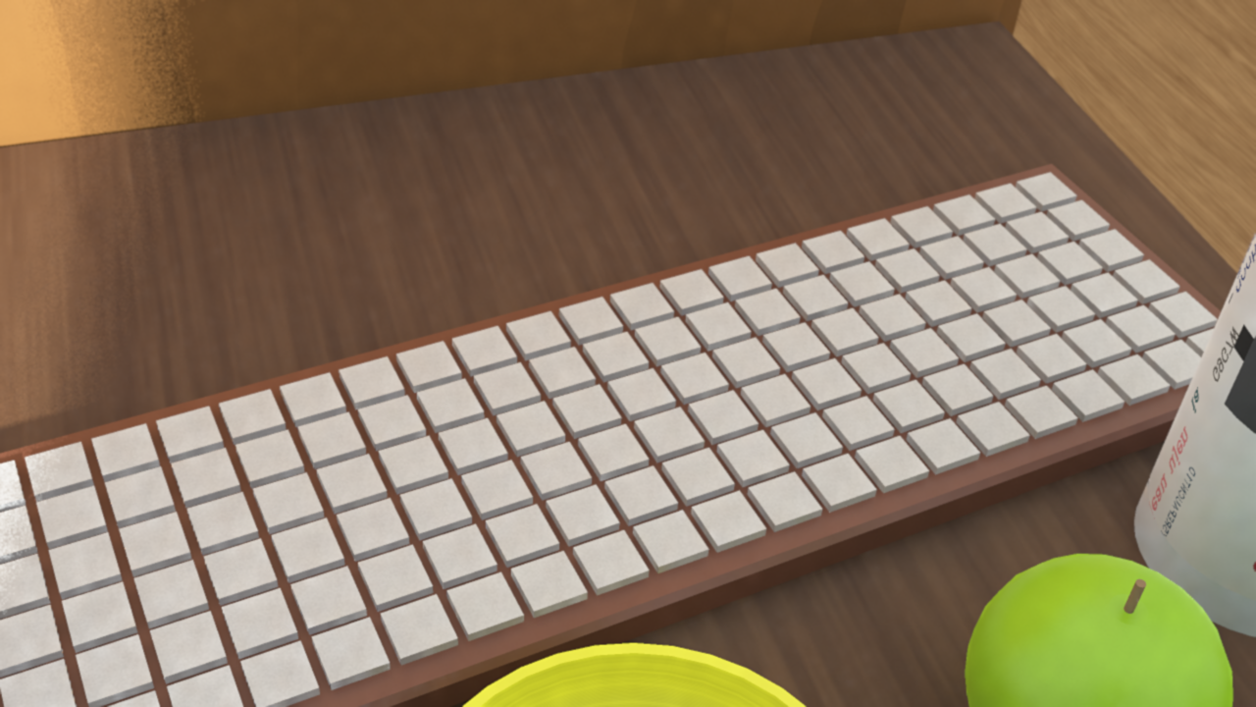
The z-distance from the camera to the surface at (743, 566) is 417 millimeters.
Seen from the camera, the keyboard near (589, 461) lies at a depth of 442 millimeters.
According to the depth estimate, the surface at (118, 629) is 386 millimeters from the camera.
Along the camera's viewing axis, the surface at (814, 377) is 471 millimeters out.
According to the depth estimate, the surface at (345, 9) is 577 millimeters from the camera.
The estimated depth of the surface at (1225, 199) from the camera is 1863 millimeters.
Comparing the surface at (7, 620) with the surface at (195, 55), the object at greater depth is the surface at (195, 55).
